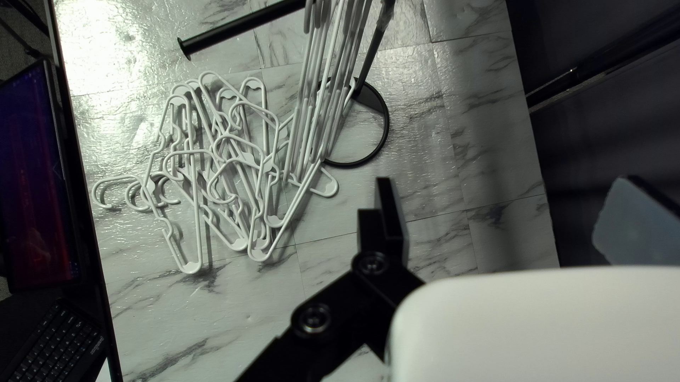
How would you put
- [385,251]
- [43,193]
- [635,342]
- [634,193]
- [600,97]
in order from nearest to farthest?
[635,342] < [385,251] < [634,193] < [43,193] < [600,97]

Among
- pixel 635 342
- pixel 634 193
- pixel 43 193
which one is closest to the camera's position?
pixel 635 342

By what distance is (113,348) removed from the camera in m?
0.594

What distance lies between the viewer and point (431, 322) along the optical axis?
69mm

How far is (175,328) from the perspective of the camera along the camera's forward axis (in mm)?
606

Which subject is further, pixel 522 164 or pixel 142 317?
pixel 522 164

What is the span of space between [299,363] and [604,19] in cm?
79.5

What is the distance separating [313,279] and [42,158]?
475mm

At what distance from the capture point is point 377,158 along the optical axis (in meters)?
0.660

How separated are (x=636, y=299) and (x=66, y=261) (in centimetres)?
72.0

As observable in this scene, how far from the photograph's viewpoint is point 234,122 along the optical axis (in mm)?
635

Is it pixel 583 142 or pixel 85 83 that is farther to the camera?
pixel 583 142

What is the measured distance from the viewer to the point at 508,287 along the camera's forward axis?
0.074 m

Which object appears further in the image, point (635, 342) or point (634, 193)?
point (634, 193)

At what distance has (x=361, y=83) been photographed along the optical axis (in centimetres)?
61.7

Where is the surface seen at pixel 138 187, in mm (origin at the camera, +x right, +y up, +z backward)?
(-329, 13, -609)

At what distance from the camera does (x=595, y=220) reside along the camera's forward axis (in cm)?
74.3

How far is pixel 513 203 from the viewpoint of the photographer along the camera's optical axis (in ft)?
2.235

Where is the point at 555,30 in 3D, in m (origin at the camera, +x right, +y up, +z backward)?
(0.424, 0.328, -0.745)

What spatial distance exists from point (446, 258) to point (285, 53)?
1.495 feet

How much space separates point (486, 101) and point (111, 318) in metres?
0.736

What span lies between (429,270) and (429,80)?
0.339 meters

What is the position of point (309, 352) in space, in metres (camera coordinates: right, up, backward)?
(-0.008, -0.037, -0.088)
